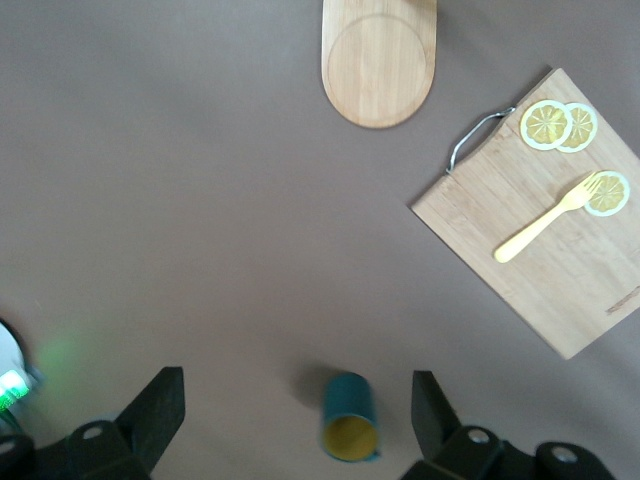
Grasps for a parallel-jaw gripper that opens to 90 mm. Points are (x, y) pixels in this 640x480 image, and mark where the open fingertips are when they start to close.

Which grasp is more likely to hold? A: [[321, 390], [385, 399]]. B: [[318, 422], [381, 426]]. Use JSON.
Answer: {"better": "B", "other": "slips"}

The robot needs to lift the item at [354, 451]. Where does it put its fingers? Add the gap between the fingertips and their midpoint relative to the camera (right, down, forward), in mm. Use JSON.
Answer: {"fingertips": [[317, 424], [381, 423]], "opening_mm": 90, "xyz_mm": [37, 256, 551]}

